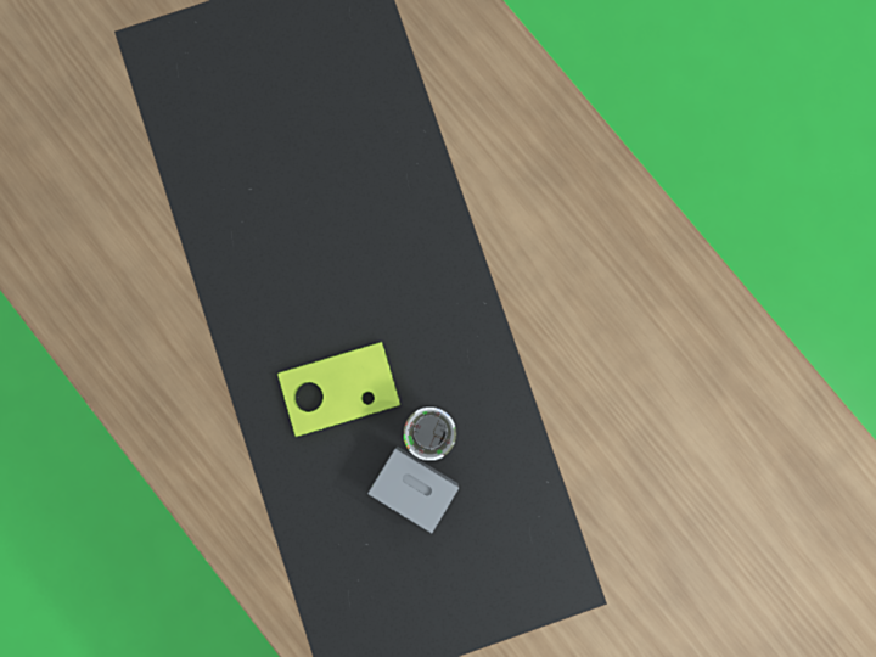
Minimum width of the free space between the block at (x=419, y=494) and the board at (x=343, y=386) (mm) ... 37
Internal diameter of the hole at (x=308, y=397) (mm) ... 29
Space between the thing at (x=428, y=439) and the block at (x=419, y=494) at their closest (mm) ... 7
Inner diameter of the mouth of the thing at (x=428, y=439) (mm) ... 42
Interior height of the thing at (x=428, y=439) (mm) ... 58
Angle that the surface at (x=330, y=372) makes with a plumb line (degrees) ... 90
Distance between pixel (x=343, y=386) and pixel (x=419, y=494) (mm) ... 125
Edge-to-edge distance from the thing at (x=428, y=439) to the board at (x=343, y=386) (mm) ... 21
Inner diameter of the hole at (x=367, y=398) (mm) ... 13
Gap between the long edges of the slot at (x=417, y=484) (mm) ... 9
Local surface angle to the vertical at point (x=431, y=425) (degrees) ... 89
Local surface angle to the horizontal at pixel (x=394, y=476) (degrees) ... 0
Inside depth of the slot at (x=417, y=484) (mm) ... 5
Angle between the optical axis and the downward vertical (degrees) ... 5
